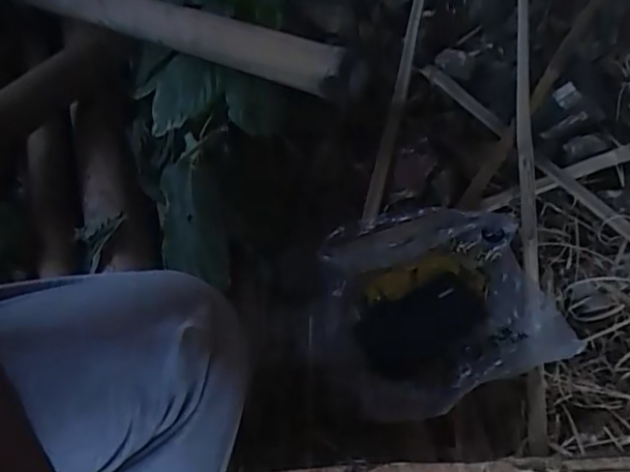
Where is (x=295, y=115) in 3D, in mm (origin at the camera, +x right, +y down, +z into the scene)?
(-26, -161, 771)

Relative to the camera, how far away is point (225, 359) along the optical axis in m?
0.459

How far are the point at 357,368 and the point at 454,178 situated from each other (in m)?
0.318

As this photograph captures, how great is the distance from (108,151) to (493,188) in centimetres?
53.2

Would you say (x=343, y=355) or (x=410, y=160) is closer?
(x=343, y=355)

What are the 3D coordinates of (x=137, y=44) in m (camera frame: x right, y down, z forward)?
(-0.230, -0.248, 0.751)

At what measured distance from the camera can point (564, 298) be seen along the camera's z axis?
2.543 feet

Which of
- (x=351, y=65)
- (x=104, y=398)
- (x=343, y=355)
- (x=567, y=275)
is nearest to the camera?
(x=104, y=398)

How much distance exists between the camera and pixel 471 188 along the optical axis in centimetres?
82.5

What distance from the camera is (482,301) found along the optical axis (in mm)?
733

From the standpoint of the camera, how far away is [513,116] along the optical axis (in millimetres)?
905

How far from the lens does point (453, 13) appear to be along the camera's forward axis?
3.583ft

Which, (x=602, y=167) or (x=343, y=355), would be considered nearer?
(x=343, y=355)

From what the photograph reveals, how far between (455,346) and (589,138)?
1.375ft

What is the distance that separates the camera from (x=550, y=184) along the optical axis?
32.92 inches

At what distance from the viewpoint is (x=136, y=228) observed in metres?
0.651

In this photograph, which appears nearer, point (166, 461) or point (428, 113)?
point (166, 461)

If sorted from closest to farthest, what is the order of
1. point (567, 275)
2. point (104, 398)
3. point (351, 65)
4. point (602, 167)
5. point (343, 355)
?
point (104, 398) < point (351, 65) < point (343, 355) < point (567, 275) < point (602, 167)

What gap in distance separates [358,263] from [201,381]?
321 millimetres

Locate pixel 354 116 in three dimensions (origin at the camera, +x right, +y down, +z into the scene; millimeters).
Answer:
(52, -156, 753)

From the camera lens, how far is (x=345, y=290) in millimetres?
718

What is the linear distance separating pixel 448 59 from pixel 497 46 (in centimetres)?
8.4

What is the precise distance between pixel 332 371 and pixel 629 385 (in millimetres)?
361
